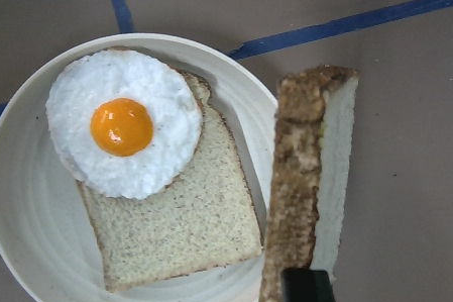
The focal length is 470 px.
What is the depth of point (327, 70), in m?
0.167
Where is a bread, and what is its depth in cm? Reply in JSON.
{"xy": [300, 181], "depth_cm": 15.4}
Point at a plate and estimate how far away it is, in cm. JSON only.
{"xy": [12, 219], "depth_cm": 29.7}
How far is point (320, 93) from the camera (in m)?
0.147
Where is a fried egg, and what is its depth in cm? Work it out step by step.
Location: (126, 130)
Edges: (52, 87), (191, 157)
Size in pixels = √((191 - 52)² + (157 - 87)²) = 156 px
Real size ≈ 9.2 cm
Distance = focal length · real size / size in pixels = 470 · 9.2 / 156 = 27.7 cm
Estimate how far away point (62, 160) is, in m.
0.288
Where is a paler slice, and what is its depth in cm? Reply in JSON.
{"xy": [178, 229], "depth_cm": 30.5}
